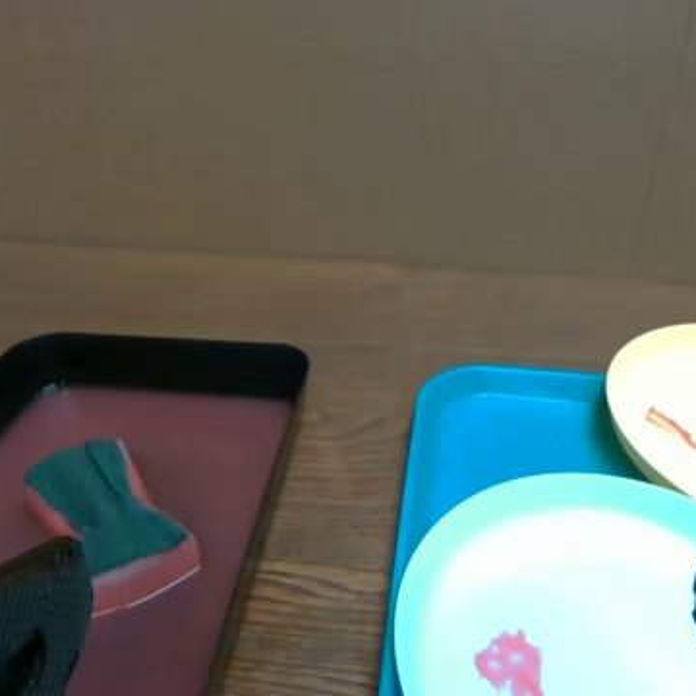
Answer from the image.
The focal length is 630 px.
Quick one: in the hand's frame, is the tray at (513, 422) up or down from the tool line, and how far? The gripper should go 0.142 m down.
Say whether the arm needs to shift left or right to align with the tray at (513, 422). The tray at (513, 422)? right.
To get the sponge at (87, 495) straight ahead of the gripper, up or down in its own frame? Move down.
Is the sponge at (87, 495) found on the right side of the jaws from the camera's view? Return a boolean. False
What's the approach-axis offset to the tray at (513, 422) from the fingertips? Around 0.264 m forward.
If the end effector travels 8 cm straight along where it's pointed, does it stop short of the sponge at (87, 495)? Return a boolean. True
